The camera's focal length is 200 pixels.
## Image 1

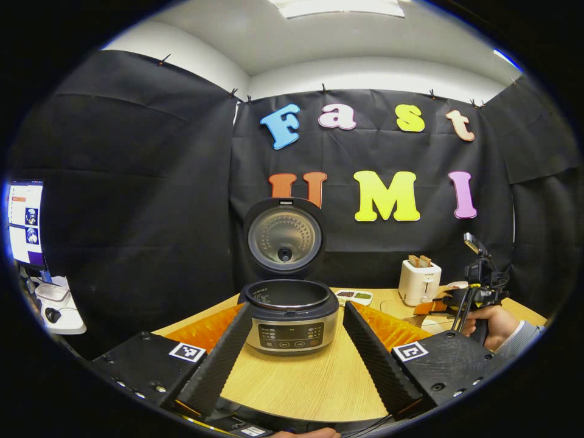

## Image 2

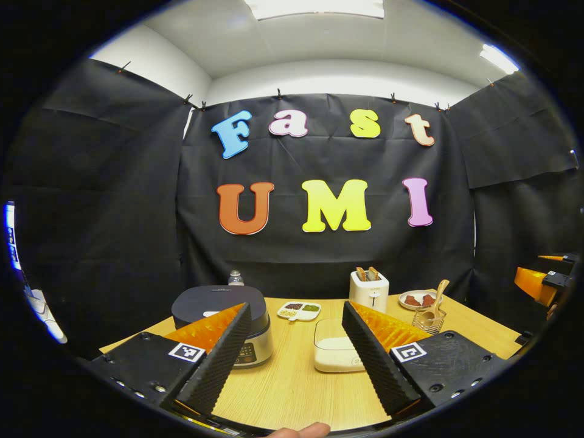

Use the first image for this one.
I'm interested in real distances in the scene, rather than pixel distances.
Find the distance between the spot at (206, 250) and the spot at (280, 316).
30.7 inches
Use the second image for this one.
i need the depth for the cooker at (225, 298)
16.2 inches
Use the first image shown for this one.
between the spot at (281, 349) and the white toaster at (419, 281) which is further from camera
the white toaster at (419, 281)
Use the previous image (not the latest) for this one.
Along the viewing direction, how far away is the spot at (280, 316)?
12.3 inches
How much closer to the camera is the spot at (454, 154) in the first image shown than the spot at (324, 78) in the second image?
11.9 inches
